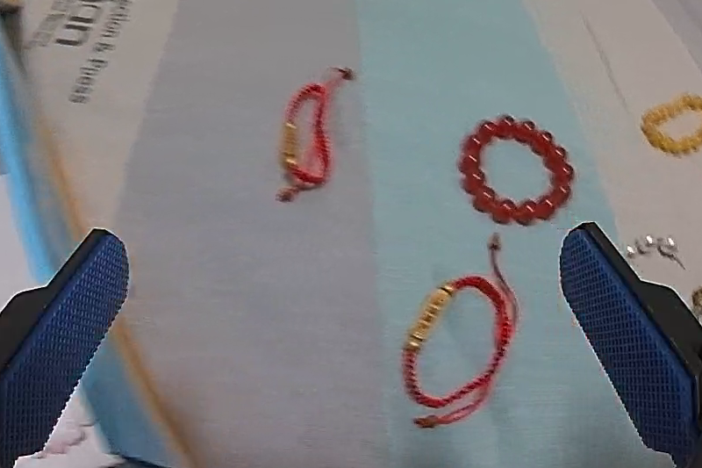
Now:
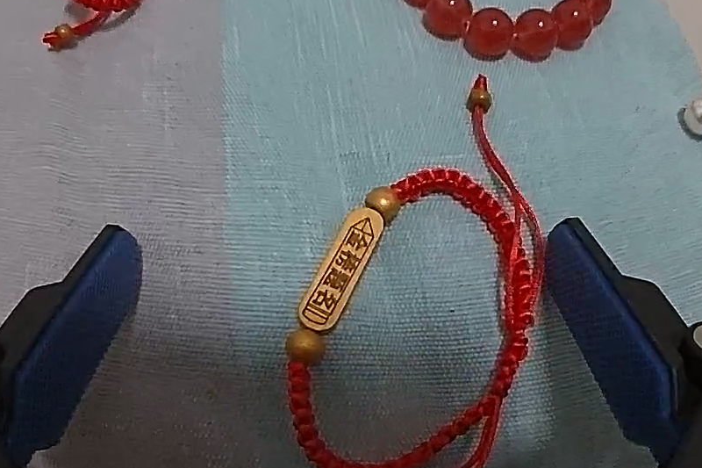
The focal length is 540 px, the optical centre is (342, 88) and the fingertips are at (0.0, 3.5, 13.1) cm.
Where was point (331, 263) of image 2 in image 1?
[425, 311]
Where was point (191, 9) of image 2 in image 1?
[353, 184]
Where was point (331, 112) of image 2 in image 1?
[424, 243]
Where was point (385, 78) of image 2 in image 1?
[451, 228]
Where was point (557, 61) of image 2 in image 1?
[537, 226]
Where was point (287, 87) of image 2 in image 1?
[405, 231]
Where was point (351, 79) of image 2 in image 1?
[434, 227]
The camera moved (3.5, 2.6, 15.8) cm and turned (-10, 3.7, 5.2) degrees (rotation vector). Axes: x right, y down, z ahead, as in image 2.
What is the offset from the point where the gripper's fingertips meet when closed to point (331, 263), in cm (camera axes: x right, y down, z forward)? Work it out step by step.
Match in image 1: (425, 311)
Lens distortion: too large to triangulate
Depth: about 10.9 cm
Right of the camera: about -0.2 cm
Down from the camera: about 3.7 cm
From the fingertips = (right, down, depth) - fingertips = (-0.2, 3.7, 10.9) - (0.0, 3.5, 13.1) = (-0.2, 0.2, -2.2) cm
Is that point where the fingertips would close? yes
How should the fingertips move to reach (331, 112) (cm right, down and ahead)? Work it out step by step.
Match in image 1: (424, 243)
Lens distortion: too large to triangulate
Depth: about 13.7 cm
Right of the camera = (x - centre x) * depth / focal length = (331 - 342) * 13.7 / 540 = -0.3 cm
Down from the camera = (y - centre y) * depth / focal length = (112 - 88) * 13.7 / 540 = 0.6 cm
From the fingertips = (right, down, depth) - fingertips = (-0.3, 0.6, 13.7) - (0.0, 3.5, 13.1) = (-0.3, -2.9, 0.6) cm
Is that point where the fingertips would close? no
